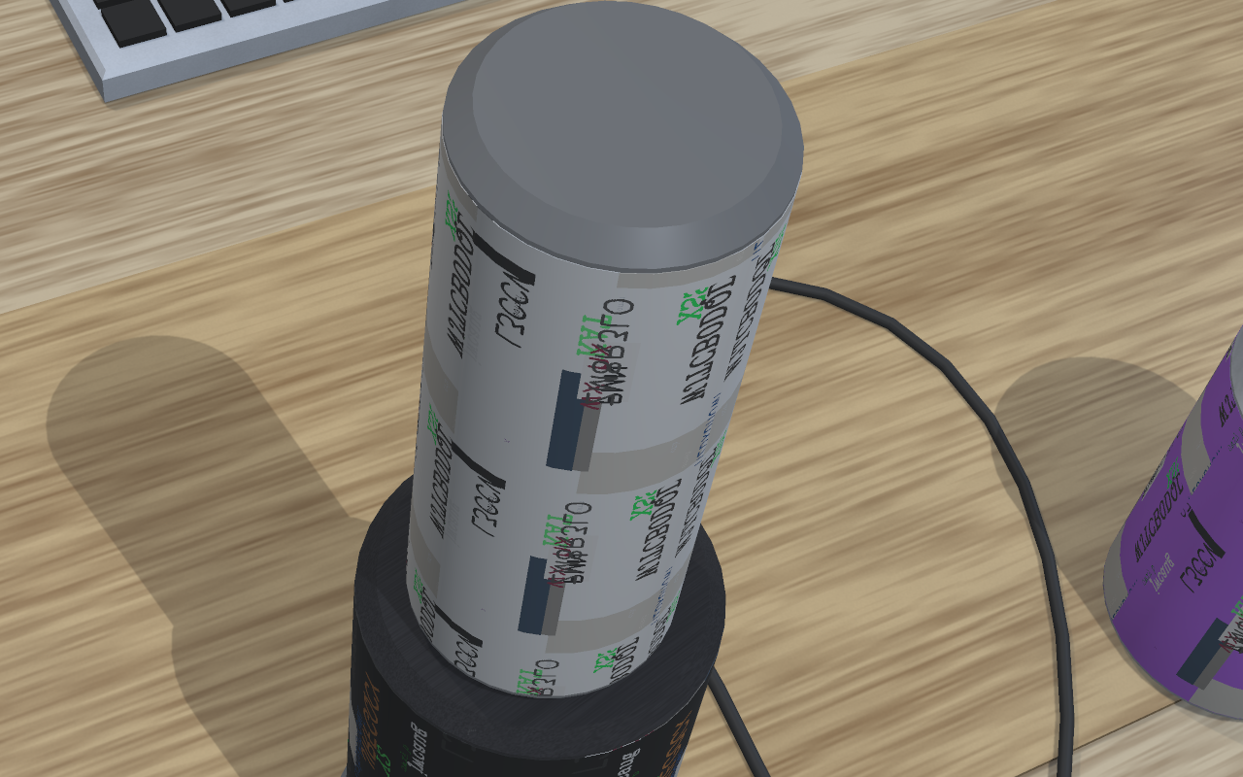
| point 1081,3-the can at 587,332 closer to camera | the can at 587,332 |
| nearer of point 520,705 and point 538,151 | point 538,151 |
| deeper of point 561,411 and point 1162,289 | point 1162,289 |
| point 623,774 depth | 0.399 m |
